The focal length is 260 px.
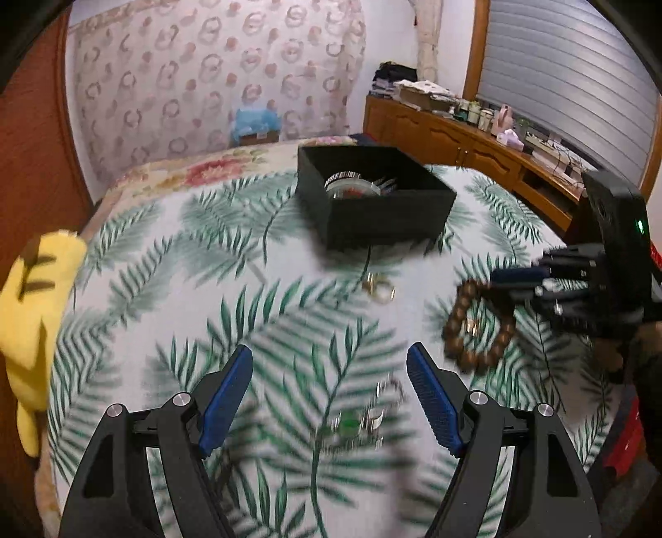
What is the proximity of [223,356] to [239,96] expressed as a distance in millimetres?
2055

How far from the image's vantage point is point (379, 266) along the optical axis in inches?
8.54

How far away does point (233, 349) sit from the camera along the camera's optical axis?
0.15 meters

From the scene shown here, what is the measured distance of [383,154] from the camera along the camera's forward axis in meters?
0.29

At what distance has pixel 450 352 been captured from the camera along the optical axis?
6.24 inches

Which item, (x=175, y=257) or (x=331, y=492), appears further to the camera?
(x=175, y=257)

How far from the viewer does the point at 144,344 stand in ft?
0.48

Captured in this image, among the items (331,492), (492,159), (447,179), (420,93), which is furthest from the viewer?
(420,93)

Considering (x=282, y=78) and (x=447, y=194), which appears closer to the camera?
(x=447, y=194)

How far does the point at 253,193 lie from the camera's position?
0.29 m

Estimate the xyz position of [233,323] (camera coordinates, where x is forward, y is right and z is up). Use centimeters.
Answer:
(16.8, -6.8, -2.9)

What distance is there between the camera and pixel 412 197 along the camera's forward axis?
0.657ft

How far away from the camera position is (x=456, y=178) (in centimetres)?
38.0

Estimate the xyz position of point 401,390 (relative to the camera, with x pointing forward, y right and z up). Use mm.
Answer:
(144, 44, -68)

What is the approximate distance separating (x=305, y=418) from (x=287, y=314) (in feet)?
0.24

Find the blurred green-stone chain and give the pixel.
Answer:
[356,418]

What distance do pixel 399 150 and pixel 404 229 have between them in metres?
0.13

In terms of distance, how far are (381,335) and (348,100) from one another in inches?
90.59
